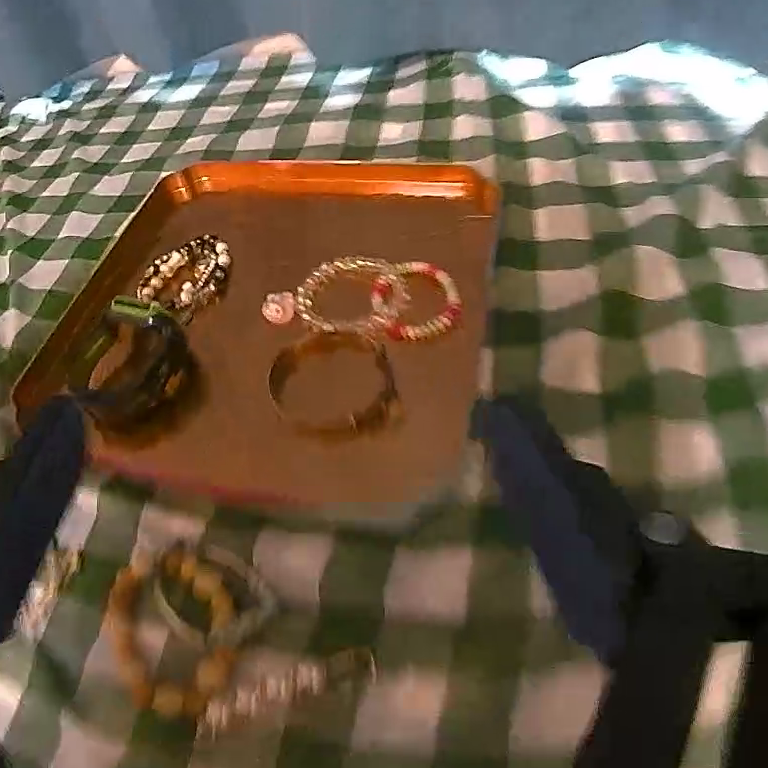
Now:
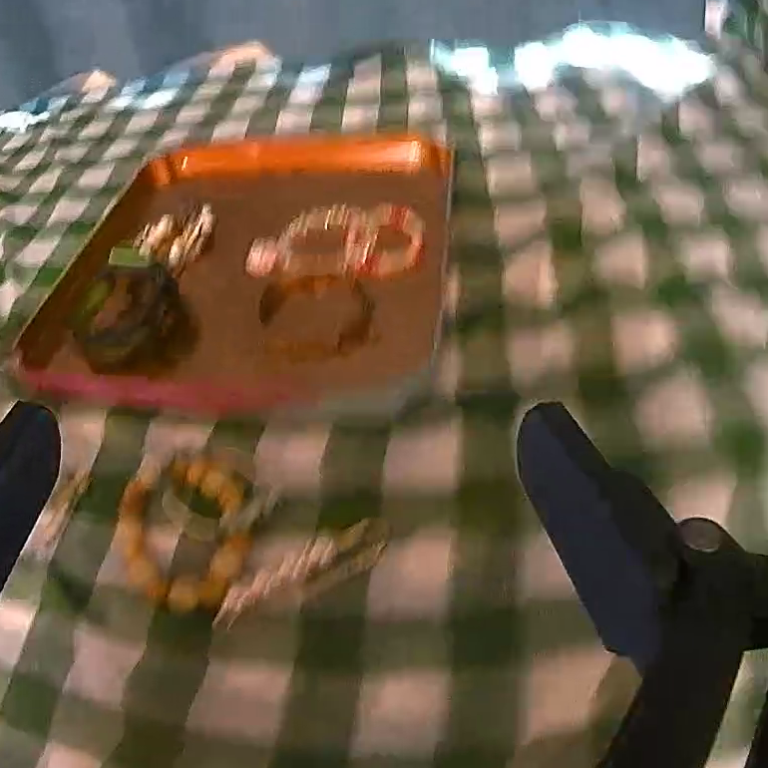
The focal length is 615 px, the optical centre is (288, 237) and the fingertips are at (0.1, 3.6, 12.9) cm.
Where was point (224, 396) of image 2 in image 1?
[224, 481]
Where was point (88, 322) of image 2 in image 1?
[86, 375]
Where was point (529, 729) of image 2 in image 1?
out of view
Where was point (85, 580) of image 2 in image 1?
[72, 667]
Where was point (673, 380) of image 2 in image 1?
[719, 503]
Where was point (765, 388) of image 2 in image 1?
out of view
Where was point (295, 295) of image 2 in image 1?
[312, 358]
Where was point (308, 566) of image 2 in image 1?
[293, 691]
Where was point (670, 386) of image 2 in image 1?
[715, 509]
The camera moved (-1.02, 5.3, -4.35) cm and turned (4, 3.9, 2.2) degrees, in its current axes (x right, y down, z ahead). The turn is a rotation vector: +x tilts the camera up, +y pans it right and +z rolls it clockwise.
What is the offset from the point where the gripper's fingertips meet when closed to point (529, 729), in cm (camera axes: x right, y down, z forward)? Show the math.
Match in image 1: out of view, so can't triangulate
Depth ≈ 14.0 cm
Right of the camera ≈ 7.8 cm
Down from the camera ≈ 16.1 cm
Offset = (right, down, depth) − fingertips = (7.8, 16.1, 14.0) − (0.1, 3.6, 12.9) = (7.7, 12.5, 1.1) cm
Would the fingertips close on that exact spot? no
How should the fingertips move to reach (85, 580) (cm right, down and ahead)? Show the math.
Match in image 1: (72, 667)
Lens distortion: too large to triangulate
Depth ≈ 23.0 cm
Right of the camera ≈ -9.0 cm
Down from the camera ≈ 15.2 cm
Offset = (right, down, depth) − fingertips = (-9.0, 15.2, 23.0) − (0.1, 3.6, 12.9) = (-9.1, 11.6, 10.1) cm
Would the fingertips close on that exact spot? no
